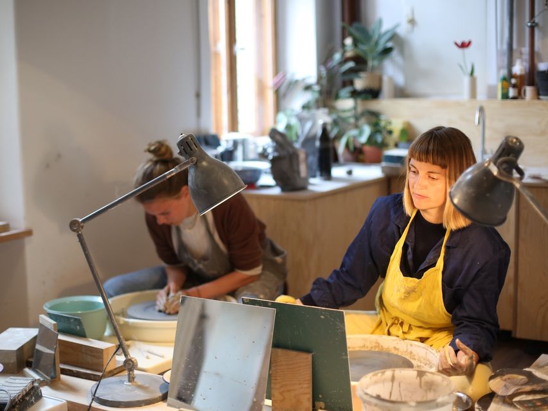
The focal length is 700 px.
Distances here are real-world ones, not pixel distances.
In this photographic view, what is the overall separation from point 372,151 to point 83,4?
7.46 feet

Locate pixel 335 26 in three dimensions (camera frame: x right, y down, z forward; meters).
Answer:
(0.46, -1.35, 5.25)

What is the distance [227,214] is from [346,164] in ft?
7.25

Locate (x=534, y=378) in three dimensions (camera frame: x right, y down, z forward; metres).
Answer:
(0.61, 0.41, 1.65)

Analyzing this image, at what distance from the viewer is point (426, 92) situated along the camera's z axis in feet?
16.2

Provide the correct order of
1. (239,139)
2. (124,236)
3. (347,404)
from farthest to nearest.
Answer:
(239,139) → (124,236) → (347,404)

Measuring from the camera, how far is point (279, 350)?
5.21 ft

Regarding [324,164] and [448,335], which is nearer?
[448,335]

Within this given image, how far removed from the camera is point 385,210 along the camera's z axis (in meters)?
2.20

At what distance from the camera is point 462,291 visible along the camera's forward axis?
6.43 feet

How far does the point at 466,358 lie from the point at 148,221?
1475mm

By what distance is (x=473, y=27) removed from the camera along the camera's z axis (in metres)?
4.67

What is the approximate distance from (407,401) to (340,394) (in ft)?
0.81

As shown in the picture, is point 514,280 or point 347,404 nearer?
point 347,404

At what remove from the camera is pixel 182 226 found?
266 centimetres

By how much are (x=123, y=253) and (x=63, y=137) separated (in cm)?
67

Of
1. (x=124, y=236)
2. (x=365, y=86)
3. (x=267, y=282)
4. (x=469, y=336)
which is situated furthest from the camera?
(x=365, y=86)

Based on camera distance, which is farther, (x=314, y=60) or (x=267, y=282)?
(x=314, y=60)

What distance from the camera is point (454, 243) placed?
198 cm

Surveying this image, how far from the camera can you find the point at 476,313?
1.90 metres

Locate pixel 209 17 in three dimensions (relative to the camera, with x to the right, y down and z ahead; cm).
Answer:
(-38, -111, 413)

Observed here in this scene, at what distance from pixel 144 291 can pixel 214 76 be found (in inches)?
83.9

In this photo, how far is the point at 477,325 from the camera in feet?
6.16
